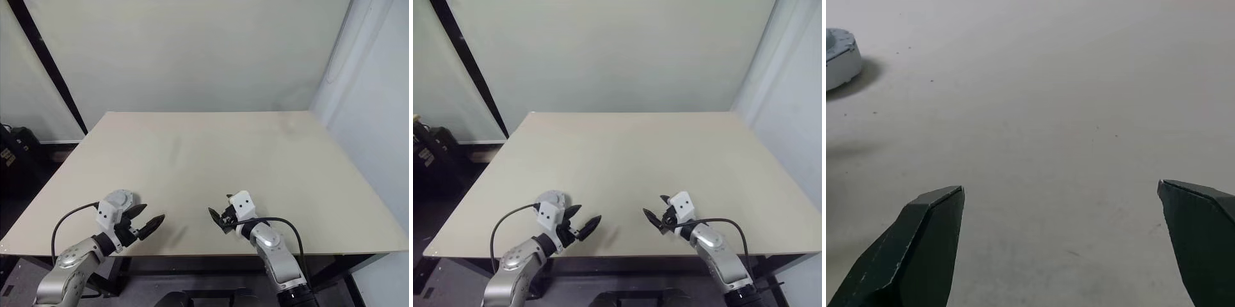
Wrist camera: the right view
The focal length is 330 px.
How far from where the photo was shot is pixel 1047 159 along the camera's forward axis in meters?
0.216

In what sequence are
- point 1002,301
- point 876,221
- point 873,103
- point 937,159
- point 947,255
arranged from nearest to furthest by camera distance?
point 947,255, point 1002,301, point 876,221, point 937,159, point 873,103

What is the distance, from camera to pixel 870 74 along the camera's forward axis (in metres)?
0.307

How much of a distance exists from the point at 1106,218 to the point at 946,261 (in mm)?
117

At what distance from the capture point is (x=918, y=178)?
204 mm

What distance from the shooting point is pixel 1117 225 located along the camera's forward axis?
177mm

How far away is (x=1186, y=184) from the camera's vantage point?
0.094 meters

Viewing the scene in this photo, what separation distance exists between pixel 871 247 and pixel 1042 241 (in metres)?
0.115

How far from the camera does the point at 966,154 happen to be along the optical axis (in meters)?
0.220

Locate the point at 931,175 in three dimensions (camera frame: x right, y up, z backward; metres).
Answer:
(-0.063, -0.014, -0.205)

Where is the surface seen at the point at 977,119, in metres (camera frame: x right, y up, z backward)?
(-0.041, 0.026, -0.248)

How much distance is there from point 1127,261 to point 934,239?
0.116 metres

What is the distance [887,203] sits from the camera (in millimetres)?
188

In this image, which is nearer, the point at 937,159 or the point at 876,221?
the point at 876,221

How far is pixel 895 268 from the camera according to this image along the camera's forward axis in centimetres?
5.9

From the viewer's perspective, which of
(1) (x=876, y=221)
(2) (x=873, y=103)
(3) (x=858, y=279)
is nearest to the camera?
(3) (x=858, y=279)

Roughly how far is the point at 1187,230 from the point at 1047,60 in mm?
256

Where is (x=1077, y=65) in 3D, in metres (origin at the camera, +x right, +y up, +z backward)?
(0.044, 0.082, -0.309)

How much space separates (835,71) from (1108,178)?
0.251 m

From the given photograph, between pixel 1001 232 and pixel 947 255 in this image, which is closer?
pixel 947 255

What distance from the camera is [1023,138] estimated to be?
231 mm

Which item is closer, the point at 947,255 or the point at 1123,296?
the point at 947,255

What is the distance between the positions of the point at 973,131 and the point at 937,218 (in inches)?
6.48
